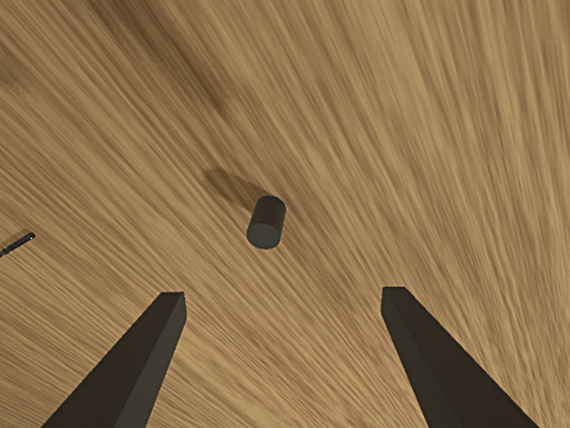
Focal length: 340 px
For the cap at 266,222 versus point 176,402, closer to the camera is the cap at 266,222.
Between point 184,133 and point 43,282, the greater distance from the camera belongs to point 43,282.
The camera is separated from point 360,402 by 29.8 cm.
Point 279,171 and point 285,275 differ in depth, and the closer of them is point 279,171.
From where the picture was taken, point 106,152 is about 17.2 cm away.
